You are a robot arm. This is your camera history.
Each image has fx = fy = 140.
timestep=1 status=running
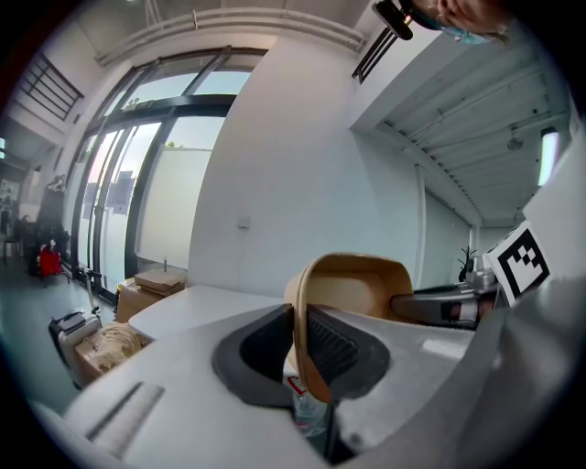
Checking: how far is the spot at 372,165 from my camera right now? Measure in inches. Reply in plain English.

As far as I can tell, the spot at 372,165 is 46.9 in from the camera.

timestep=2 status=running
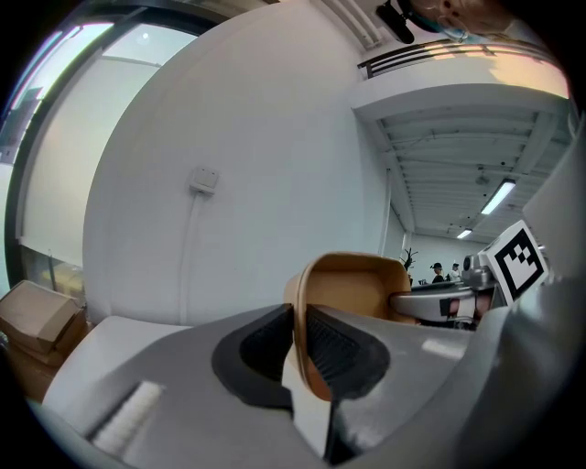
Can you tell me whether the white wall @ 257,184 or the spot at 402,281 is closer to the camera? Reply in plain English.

Out of the white wall @ 257,184 and the spot at 402,281, closest to the camera is the spot at 402,281.

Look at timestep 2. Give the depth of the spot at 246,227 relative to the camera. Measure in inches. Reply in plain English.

From where the picture was taken, the spot at 246,227 is about 20.0 in away.

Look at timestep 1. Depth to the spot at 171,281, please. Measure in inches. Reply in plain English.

The camera's distance to the spot at 171,281 comes out to 25.8 in.

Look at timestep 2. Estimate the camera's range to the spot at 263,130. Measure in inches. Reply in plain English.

The range from the camera to the spot at 263,130 is 19.0 in.

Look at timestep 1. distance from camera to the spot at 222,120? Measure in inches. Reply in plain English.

Seen from the camera, the spot at 222,120 lies at a depth of 47.4 in.

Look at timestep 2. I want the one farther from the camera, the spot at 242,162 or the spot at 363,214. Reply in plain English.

Between the spot at 242,162 and the spot at 363,214, the greater distance from the camera belongs to the spot at 363,214.

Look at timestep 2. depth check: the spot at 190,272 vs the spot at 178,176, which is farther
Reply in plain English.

As for the spot at 190,272 and the spot at 178,176, the farther away is the spot at 190,272.

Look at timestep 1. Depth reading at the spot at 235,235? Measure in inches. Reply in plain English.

The camera sees the spot at 235,235 at a depth of 36.0 in.

